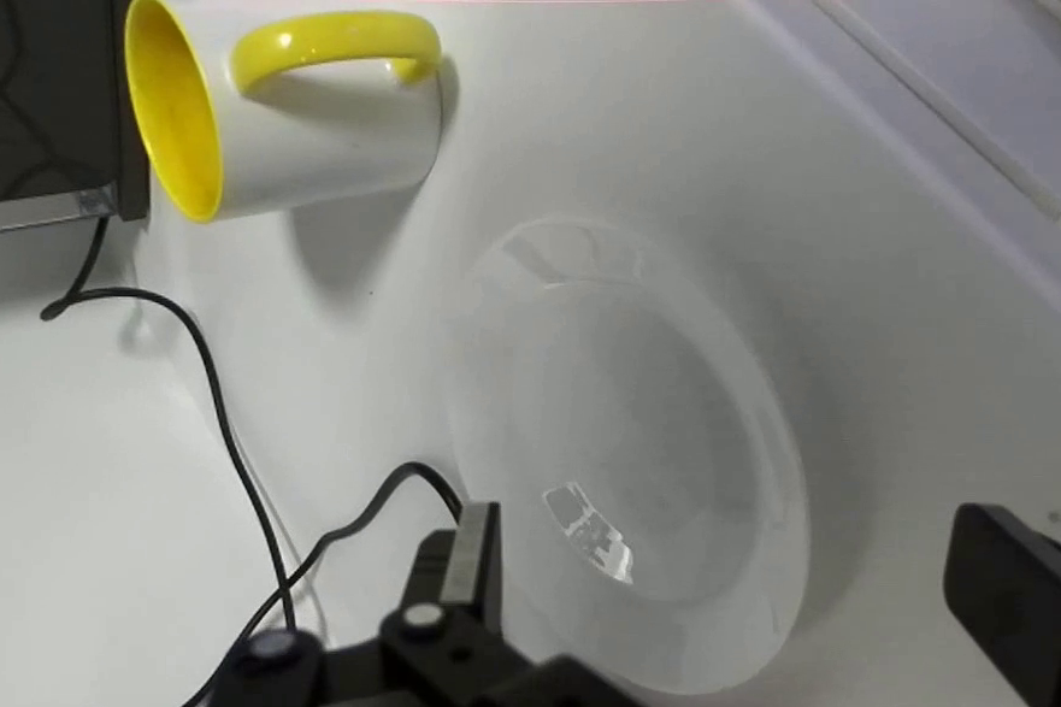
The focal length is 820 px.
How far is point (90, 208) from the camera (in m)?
0.631
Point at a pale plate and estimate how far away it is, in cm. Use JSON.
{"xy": [630, 420], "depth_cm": 31.2}
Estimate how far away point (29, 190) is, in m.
0.587
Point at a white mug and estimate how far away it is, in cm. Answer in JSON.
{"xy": [342, 139], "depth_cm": 31.6}
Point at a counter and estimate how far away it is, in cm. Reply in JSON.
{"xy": [921, 399], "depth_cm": 22.7}
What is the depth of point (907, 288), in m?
0.221
